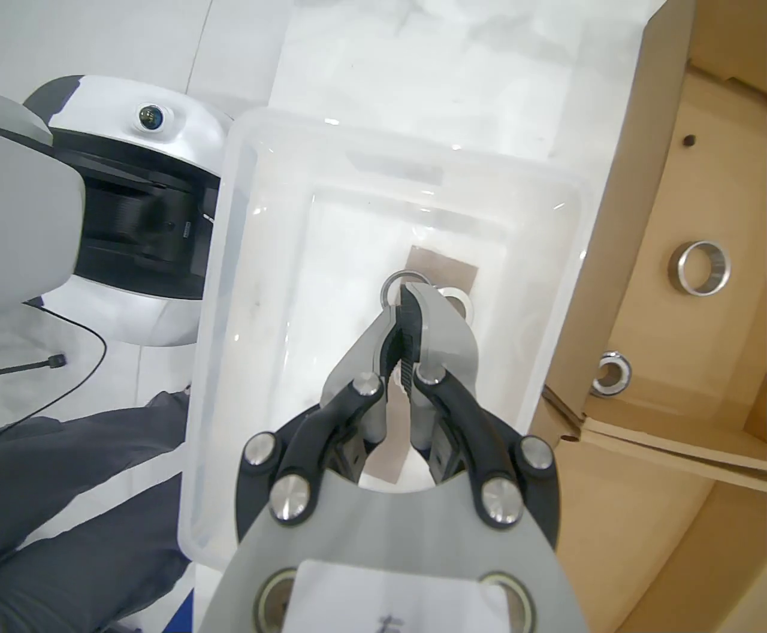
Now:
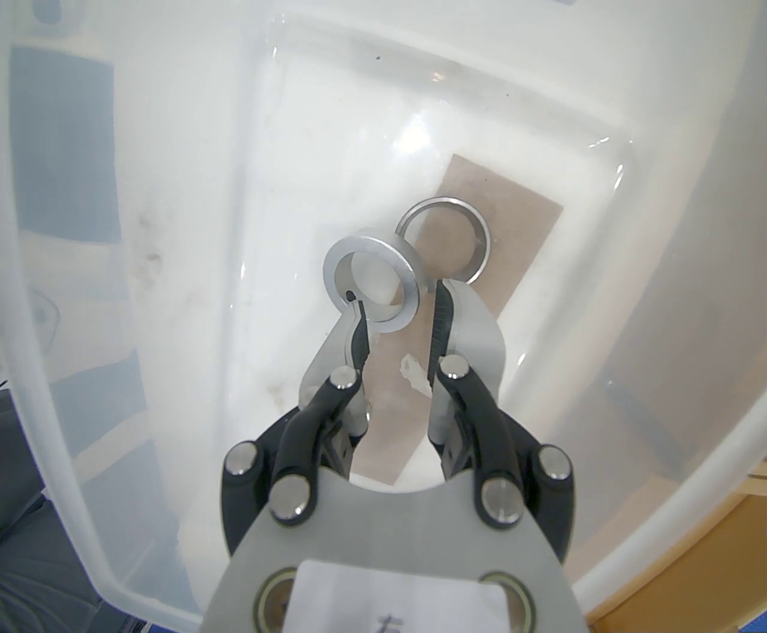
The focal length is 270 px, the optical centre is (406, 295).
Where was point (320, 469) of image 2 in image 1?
on the gripper
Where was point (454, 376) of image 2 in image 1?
moved
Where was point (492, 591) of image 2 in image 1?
on the gripper
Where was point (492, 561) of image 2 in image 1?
on the gripper
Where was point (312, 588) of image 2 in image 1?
on the gripper
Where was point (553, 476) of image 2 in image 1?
on the gripper
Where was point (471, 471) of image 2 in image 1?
on the gripper
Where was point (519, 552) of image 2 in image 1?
on the gripper
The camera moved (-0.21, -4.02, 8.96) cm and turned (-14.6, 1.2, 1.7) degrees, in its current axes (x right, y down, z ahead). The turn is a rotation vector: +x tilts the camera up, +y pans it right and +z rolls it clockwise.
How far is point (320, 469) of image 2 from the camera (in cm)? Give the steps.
Match in image 1: it moves with the camera, so can't triangulate
Depth: about 6.2 cm
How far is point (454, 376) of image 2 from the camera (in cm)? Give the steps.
Match in image 1: it moved, so can't triangulate
Depth: about 8.2 cm
